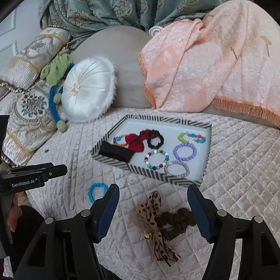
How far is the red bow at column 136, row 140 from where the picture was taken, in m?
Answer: about 0.414 metres
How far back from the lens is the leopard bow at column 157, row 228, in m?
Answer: about 0.195 metres
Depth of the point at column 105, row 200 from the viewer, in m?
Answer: about 0.089 metres
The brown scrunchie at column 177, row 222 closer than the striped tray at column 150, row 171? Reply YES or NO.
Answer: YES
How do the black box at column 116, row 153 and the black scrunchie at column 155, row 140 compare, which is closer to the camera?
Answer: the black box
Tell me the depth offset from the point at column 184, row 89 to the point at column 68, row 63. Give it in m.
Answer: about 0.231 metres
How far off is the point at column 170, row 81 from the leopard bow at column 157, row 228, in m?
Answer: about 0.519 metres
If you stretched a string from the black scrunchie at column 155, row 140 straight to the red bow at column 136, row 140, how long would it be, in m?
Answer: about 0.063 metres
